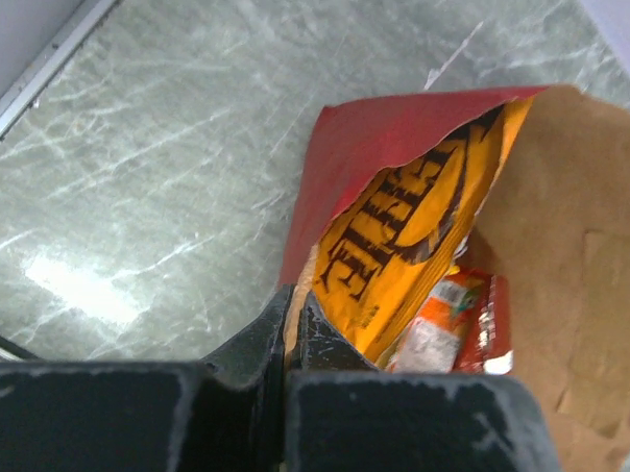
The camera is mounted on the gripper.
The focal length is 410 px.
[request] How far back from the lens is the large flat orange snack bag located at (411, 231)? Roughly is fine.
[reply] about 9 in
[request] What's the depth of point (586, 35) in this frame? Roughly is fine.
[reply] about 20 in
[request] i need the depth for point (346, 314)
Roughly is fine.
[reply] about 9 in
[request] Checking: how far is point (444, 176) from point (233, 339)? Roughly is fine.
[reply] about 7 in
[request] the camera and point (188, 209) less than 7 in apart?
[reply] no
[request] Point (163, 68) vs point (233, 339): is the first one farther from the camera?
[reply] yes
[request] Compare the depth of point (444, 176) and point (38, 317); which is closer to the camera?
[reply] point (444, 176)
